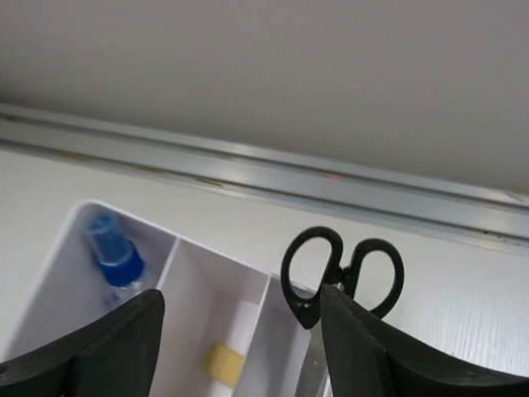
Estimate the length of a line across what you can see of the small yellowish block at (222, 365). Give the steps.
Actual size ≈ 2.3 cm
Opposite edges: (215, 379), (231, 350)
Size in pixels = sqrt((231 - 215)^2 + (379 - 350)^2) = 33 px
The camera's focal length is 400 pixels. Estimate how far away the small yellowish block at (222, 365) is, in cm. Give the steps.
Distance from the camera = focal length * actual size / size in pixels = 400 * 2.3 / 33 = 27.9 cm
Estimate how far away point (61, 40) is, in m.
0.352
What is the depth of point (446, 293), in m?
0.306
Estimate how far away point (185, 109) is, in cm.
38.6
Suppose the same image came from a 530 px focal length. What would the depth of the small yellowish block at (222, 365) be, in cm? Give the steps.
Distance from the camera = focal length * actual size / size in pixels = 530 * 2.3 / 33 = 36.9 cm
